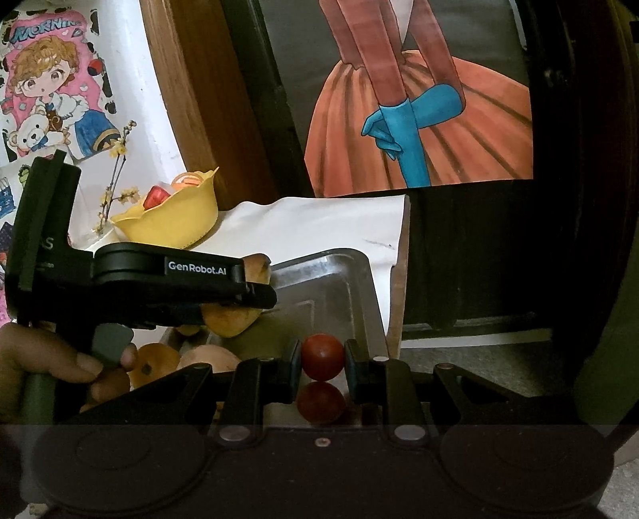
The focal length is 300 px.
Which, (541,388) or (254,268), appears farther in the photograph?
(541,388)

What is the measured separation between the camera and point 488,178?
635 millimetres

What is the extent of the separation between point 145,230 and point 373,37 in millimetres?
611

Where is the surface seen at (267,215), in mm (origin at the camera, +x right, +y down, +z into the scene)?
(-93, -102, 496)

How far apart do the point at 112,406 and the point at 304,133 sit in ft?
2.394

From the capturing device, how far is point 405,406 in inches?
2.60

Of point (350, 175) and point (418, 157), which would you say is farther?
point (350, 175)

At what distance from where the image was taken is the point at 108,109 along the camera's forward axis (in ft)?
1.333

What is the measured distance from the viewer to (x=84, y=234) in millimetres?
390

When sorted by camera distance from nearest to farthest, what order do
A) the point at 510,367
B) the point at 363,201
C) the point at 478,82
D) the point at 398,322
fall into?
the point at 398,322 → the point at 363,201 → the point at 478,82 → the point at 510,367

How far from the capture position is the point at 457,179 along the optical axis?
65.5 centimetres

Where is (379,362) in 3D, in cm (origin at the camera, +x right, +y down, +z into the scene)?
(1.9, 2.9, 9.6)

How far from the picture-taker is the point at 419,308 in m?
0.919

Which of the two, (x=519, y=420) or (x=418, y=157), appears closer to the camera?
(x=519, y=420)

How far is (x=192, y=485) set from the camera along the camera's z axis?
3.8cm

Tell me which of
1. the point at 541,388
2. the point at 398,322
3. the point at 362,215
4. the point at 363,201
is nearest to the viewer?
the point at 398,322

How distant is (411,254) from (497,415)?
2.599 ft

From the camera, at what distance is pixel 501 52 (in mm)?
442

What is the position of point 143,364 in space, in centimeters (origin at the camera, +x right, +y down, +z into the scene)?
(-13.1, 6.5, 18.3)

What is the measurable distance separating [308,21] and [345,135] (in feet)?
1.012

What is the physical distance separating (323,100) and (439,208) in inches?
15.58

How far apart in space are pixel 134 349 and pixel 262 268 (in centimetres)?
11.5

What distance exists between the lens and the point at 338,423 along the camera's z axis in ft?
0.453
